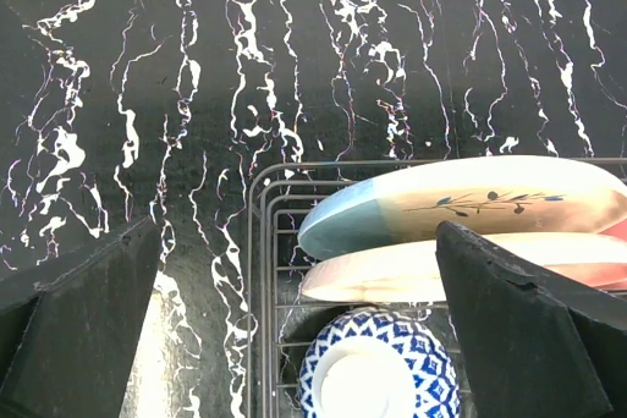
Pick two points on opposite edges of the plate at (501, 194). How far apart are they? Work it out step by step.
Real size ≈ 17.4 cm
Opposite edges: (307, 217), (626, 186)
Apparent size = √((626 − 307)² + (217 − 186)²) = 321 px
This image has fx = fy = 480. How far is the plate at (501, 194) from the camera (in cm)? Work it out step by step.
Depth = focal length × real size ÷ apparent size = 480 × 17.4 ÷ 321 = 26.0 cm
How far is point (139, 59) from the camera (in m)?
0.434
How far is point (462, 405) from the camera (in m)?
0.399
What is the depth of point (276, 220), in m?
0.415
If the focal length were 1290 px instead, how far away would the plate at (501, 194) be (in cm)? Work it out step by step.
Depth = focal length × real size ÷ apparent size = 1290 × 17.4 ÷ 321 = 69.9 cm
